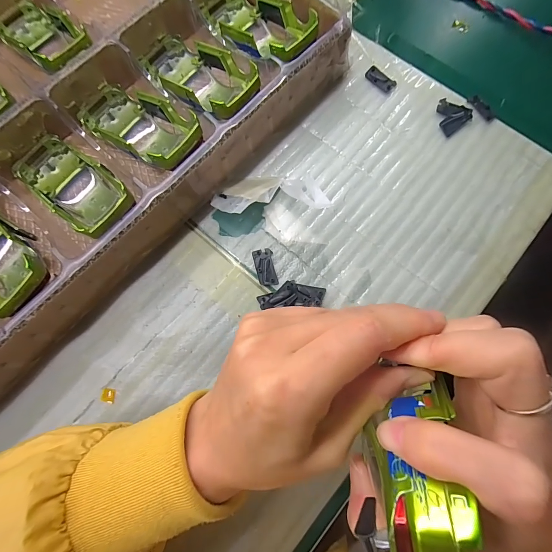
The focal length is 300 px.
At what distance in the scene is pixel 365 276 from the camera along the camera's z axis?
0.881 ft

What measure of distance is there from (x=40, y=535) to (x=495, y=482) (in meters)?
0.180

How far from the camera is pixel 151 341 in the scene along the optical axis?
0.261 metres

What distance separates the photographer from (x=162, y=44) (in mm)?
308

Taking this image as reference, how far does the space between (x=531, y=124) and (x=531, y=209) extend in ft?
0.371

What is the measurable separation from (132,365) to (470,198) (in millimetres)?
341

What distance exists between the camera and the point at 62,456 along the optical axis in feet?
0.525

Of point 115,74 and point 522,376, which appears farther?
point 115,74

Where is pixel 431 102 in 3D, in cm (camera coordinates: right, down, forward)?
(15.7, -17.6, 30.5)

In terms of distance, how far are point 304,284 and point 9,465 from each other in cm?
21.9

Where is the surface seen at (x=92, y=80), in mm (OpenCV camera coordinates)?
(-175, -186, 287)

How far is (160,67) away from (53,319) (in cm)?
26.6

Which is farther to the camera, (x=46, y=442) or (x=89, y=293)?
(x=89, y=293)

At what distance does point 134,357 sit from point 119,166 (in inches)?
7.07

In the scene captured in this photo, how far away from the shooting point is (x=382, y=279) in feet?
0.879

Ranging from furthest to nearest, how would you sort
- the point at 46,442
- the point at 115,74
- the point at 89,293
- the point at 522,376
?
the point at 115,74
the point at 89,293
the point at 46,442
the point at 522,376

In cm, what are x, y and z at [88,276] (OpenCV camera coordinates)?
(-14.6, 0.1, 23.4)

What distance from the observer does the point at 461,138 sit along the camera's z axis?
0.298 m

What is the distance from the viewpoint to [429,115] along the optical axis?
11.88 inches

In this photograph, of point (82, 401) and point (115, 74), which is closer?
point (82, 401)

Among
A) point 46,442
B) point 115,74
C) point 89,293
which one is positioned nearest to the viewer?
point 46,442

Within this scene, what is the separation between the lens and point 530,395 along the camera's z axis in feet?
0.318

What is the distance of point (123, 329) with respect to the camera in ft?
0.865
